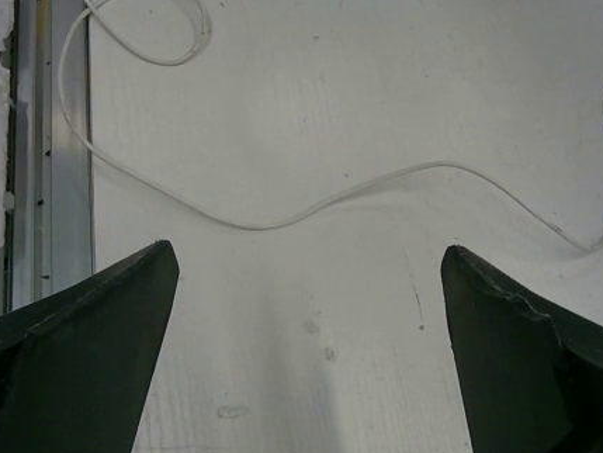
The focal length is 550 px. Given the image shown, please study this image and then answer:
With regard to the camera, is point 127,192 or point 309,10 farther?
point 309,10

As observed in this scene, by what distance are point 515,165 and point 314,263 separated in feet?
0.43

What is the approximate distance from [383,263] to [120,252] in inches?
5.22

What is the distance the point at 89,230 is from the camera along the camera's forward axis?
284mm

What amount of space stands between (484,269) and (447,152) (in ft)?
0.65

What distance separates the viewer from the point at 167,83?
31.7 cm

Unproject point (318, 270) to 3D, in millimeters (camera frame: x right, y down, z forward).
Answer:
(9, 22, 282)

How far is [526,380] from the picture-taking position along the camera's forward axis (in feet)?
0.29

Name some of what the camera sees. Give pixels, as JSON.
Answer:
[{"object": "thin white cable", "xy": [346, 190]}]

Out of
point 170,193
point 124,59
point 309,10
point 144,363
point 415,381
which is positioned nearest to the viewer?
point 144,363

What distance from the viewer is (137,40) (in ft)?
1.07

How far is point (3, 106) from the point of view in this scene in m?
0.30

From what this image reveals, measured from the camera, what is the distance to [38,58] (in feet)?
1.05

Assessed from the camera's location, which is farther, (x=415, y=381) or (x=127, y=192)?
(x=127, y=192)

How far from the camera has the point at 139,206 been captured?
0.29 metres

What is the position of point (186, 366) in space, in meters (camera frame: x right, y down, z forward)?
(-0.053, 0.065, 0.262)

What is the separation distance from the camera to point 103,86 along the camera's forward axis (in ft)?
1.03
